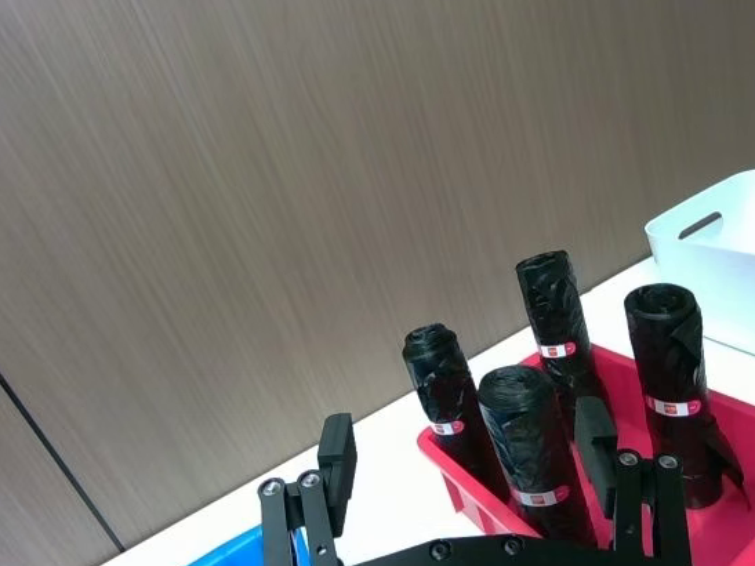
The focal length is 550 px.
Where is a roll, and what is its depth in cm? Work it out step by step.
Pixel: (663, 311)
Opposite edges: (644, 404), (706, 388)
Span in the image = sqrt((706 - 644)^2 + (404 - 388)^2) = 64 px
Physical span: about 4.0 cm
Distance = focal length * physical span / span in the image = 550 * 4.0 / 64 = 34.4 cm
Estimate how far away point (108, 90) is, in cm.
44.1
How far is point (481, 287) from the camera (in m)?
0.641
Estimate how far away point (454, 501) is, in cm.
43.4
